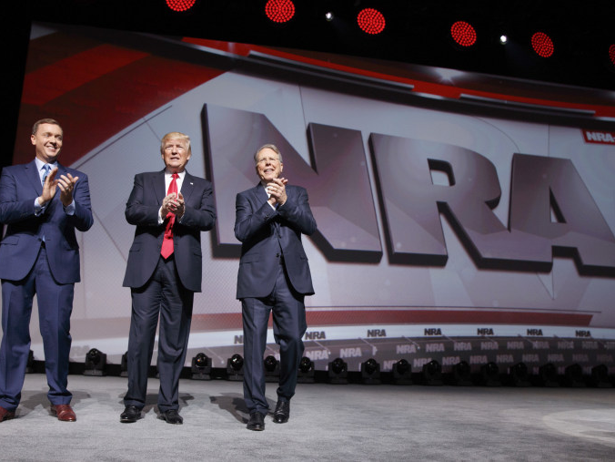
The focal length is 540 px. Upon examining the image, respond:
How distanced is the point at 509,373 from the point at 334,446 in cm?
387

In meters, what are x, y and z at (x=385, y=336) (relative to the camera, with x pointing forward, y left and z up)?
(5.42, -0.77, -1.05)

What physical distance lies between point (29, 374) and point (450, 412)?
11.7 ft

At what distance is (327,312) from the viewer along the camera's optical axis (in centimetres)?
531

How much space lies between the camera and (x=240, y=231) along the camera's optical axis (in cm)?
296

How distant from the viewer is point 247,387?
291 centimetres

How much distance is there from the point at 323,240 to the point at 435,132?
177 centimetres

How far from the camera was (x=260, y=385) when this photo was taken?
9.53ft

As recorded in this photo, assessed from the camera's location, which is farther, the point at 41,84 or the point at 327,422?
the point at 41,84

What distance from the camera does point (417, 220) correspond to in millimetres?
5752

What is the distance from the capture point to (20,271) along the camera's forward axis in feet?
9.13

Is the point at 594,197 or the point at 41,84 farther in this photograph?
the point at 594,197

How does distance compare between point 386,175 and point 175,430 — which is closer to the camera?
point 175,430

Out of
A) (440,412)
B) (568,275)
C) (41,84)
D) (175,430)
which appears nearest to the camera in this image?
(175,430)

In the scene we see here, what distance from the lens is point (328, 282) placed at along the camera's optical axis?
536cm

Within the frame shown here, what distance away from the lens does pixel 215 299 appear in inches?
201

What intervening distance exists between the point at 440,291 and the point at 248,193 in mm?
3124

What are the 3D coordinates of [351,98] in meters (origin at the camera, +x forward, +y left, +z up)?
(5.72, -0.46, 1.39)

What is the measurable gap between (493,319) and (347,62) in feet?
10.1

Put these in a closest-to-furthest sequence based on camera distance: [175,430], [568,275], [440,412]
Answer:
[175,430], [440,412], [568,275]

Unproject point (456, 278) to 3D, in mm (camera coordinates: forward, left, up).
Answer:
(5710, -1561, -496)

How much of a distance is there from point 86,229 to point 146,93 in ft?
8.61

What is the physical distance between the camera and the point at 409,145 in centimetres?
587
